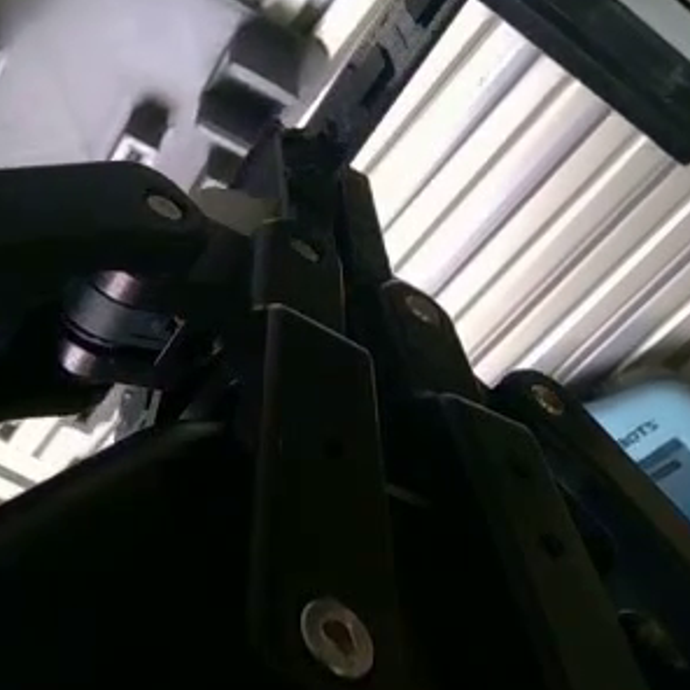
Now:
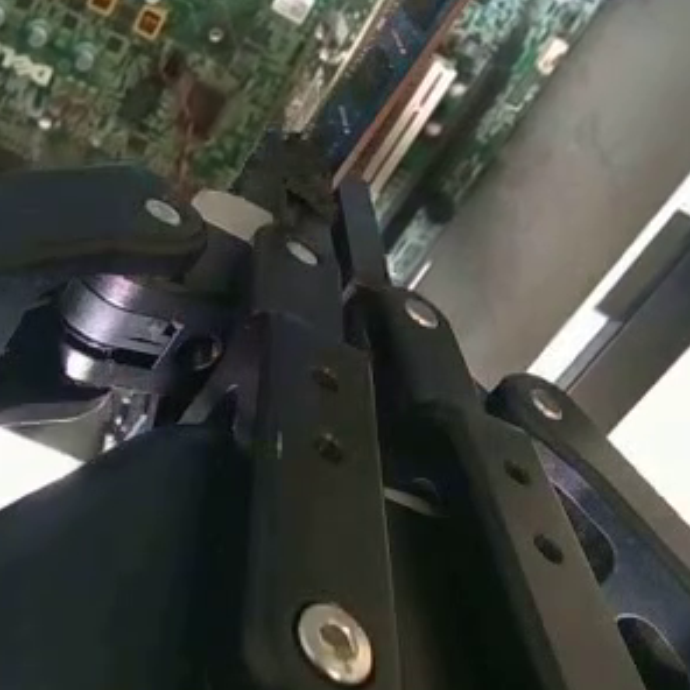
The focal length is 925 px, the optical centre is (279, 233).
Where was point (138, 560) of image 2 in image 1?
on the gripper
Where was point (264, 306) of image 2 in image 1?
on the gripper
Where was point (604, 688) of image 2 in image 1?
on the gripper
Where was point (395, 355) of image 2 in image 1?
on the gripper
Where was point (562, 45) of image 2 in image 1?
out of view
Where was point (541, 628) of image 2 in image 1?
on the gripper
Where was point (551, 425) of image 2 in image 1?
on the gripper
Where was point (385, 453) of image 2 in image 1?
on the gripper
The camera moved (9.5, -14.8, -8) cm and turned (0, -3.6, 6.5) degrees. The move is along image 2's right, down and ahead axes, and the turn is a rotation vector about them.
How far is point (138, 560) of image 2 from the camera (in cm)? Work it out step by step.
Same point in image 1: it moves with the camera, so can't triangulate
Depth ≈ 7.1 cm
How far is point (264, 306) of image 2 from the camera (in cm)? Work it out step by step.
Same point in image 1: it moves with the camera, so can't triangulate
Depth ≈ 10.7 cm
